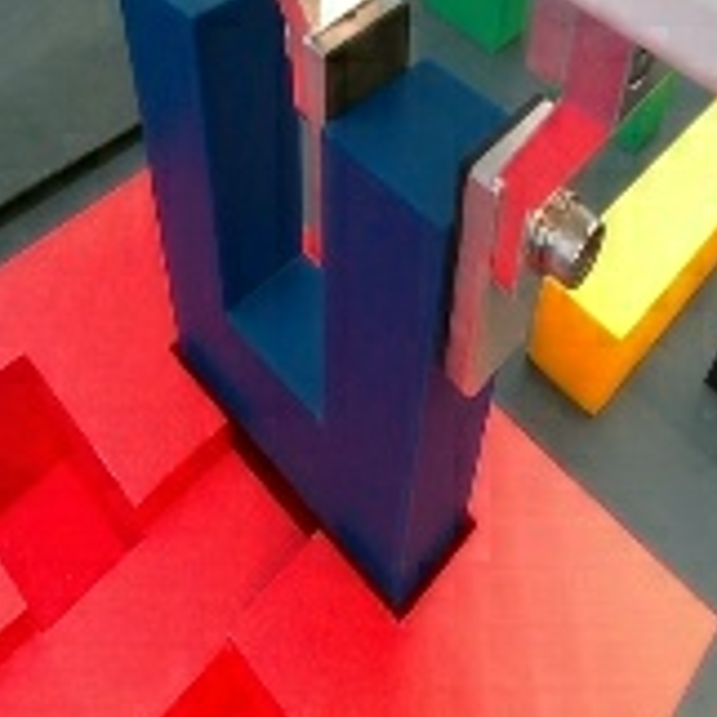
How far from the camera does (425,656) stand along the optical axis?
177 mm

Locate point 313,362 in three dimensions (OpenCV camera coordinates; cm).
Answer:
(-1.2, 0.1, 19.3)

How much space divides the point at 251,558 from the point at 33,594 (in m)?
0.083

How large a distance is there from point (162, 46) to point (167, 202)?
4.0 cm

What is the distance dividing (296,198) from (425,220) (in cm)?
9.0

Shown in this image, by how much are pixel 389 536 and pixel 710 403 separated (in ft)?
0.612

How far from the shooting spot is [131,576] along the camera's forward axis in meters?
0.195

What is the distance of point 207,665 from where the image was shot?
184 mm

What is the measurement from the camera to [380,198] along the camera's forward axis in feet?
0.425

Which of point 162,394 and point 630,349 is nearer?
point 162,394

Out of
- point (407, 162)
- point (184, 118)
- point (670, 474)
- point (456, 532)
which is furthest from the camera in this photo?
point (670, 474)

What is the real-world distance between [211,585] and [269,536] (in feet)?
0.065

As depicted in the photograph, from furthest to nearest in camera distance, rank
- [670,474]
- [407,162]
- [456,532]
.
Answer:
[670,474]
[456,532]
[407,162]

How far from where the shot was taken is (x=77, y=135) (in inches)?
13.83

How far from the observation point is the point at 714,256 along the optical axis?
0.325 meters

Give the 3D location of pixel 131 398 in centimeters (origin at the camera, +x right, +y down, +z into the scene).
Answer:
(-7.0, 1.0, 21.7)

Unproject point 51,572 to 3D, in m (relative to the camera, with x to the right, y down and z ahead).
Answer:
(-0.104, 0.054, 0.233)

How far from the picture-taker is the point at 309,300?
0.207m

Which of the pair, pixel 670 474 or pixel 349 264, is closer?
pixel 349 264

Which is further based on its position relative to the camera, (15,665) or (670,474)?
(670,474)

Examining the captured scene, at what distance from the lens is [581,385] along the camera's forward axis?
28.5cm

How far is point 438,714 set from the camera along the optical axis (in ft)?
0.556

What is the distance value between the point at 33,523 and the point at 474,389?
0.579ft
